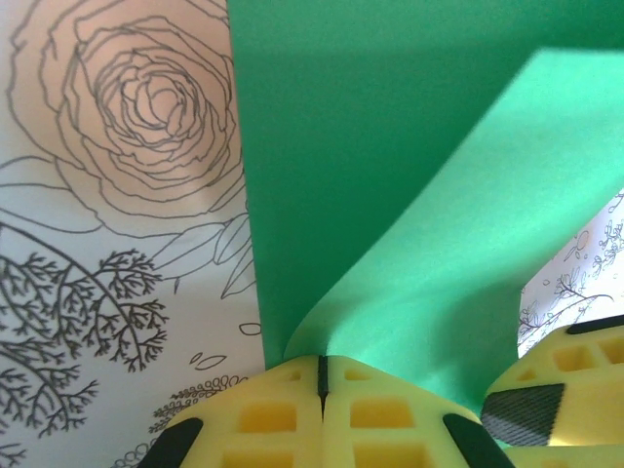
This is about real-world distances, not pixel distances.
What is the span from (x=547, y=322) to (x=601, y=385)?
70 millimetres

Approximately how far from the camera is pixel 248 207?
72mm

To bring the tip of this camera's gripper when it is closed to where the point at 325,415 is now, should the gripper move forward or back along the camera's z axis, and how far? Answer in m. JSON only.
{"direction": "back", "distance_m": 0.030}

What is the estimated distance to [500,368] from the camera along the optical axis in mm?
146

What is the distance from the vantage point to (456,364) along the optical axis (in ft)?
0.42

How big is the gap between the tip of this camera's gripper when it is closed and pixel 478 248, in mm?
61

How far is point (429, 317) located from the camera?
0.11 m

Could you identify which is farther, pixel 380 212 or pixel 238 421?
pixel 380 212

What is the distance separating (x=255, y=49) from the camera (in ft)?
0.21

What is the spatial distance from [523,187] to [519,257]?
28mm

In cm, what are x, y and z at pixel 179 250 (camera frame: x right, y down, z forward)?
(-2.4, 0.3, 6.7)

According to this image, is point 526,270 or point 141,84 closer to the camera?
point 141,84

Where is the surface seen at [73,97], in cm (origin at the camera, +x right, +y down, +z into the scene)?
(-3.4, -1.9, 5.3)

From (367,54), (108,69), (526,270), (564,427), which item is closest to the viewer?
(108,69)

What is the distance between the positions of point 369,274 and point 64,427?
67 millimetres

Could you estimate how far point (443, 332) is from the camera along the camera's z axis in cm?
12.0

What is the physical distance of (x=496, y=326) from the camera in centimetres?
13.8

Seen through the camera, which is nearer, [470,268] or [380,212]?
[380,212]

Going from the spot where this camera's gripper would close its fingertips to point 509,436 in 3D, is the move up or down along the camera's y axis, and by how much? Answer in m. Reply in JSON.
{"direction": "down", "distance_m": 0.027}

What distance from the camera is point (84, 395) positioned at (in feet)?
0.21

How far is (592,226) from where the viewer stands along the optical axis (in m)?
0.16

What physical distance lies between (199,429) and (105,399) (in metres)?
0.02

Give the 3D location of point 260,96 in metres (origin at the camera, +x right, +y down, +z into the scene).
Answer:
(-0.010, -0.024, 0.067)

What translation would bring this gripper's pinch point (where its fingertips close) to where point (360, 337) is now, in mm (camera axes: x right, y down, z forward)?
(10, -7, 5)

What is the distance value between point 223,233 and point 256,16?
38mm

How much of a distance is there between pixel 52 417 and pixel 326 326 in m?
0.06

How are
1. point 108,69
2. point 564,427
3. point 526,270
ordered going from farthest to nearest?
point 526,270 → point 564,427 → point 108,69
